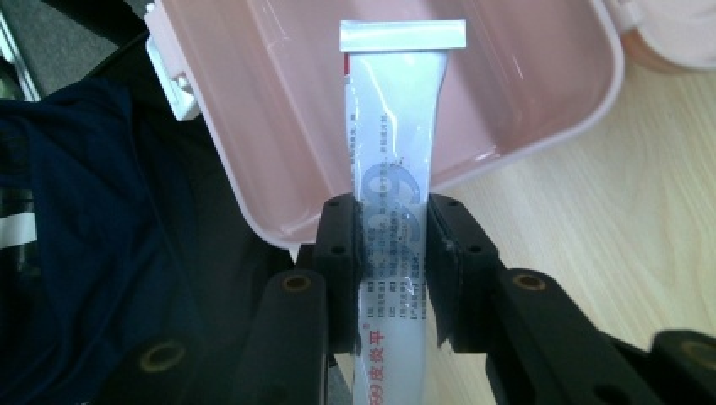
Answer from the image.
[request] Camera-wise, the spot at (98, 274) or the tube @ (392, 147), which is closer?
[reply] tube @ (392, 147)
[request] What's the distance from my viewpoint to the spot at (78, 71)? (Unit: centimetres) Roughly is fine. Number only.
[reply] 103
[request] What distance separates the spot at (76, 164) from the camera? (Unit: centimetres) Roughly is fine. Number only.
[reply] 34
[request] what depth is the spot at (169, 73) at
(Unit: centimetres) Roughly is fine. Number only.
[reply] 16
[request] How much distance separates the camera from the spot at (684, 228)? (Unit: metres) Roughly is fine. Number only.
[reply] 0.24
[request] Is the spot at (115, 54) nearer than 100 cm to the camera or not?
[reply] yes
